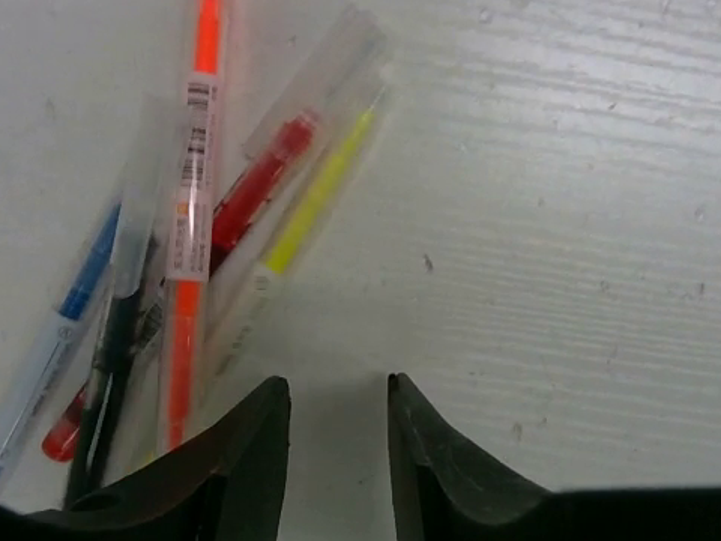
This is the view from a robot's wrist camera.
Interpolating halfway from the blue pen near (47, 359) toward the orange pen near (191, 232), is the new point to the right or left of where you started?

right

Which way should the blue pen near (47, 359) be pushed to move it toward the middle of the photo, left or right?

right

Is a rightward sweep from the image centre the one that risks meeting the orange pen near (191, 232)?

no

